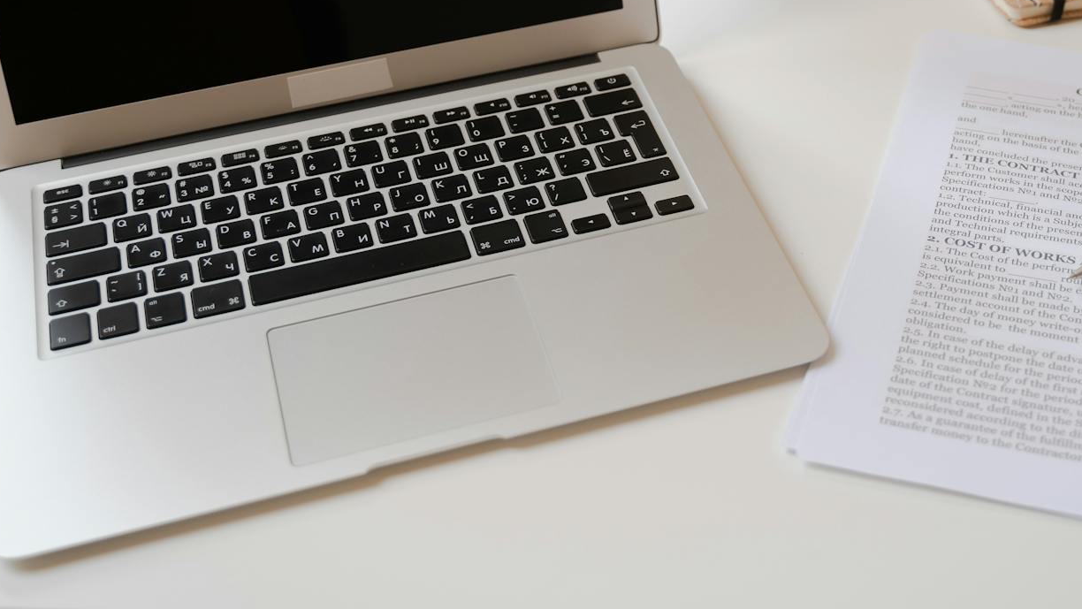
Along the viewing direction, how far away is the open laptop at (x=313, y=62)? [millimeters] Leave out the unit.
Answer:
889
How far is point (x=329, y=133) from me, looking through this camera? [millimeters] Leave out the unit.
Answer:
875
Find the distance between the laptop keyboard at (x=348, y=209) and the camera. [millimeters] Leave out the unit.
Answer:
836
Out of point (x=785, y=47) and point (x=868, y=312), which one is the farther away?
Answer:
point (x=785, y=47)
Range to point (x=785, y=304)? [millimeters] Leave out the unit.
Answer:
801
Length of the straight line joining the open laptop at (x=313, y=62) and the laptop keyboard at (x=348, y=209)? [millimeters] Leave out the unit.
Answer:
86
